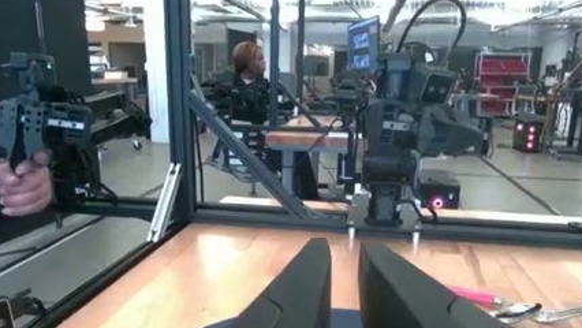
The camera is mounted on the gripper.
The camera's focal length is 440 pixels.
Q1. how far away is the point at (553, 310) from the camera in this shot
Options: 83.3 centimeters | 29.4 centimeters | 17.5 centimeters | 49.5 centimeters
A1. 49.5 centimeters

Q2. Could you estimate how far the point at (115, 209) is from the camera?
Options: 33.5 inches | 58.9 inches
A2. 33.5 inches

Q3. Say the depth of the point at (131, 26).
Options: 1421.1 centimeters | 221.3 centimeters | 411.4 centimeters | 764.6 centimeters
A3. 411.4 centimeters

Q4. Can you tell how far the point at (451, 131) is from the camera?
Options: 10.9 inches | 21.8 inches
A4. 21.8 inches

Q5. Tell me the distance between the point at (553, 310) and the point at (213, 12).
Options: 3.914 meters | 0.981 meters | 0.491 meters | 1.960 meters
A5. 3.914 meters

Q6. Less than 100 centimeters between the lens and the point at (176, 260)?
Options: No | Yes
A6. Yes

